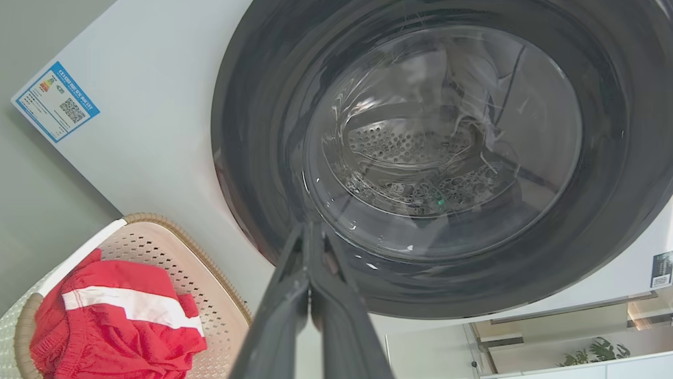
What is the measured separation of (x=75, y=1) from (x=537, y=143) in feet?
2.475

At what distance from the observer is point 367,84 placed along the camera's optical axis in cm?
36.8

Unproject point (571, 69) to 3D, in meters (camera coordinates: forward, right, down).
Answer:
(0.315, 0.205, -0.105)

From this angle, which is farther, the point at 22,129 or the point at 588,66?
the point at 22,129

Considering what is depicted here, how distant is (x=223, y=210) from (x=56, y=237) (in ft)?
0.767

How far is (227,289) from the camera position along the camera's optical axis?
465mm

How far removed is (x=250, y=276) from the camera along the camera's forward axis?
52.1 centimetres

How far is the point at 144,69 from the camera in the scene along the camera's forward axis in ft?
1.158

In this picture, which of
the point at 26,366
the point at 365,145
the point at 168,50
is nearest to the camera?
the point at 26,366

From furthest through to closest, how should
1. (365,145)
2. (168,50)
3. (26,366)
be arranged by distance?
(365,145) → (168,50) → (26,366)

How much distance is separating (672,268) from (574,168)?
0.740 ft

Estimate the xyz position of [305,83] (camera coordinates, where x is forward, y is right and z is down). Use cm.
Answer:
(34.5, -3.2, -10.5)

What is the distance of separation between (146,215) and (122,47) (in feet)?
0.624

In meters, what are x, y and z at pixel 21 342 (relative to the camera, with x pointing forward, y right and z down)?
(0.247, -0.272, 0.131)

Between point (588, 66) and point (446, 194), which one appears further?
point (446, 194)

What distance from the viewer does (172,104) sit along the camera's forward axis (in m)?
0.372

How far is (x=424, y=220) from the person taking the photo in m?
0.475

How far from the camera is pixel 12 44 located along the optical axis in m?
0.445

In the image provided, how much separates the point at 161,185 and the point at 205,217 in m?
0.072

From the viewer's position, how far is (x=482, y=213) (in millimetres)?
447

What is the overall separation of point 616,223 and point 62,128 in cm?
66.1

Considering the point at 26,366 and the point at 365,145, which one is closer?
the point at 26,366

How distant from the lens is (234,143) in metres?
0.364
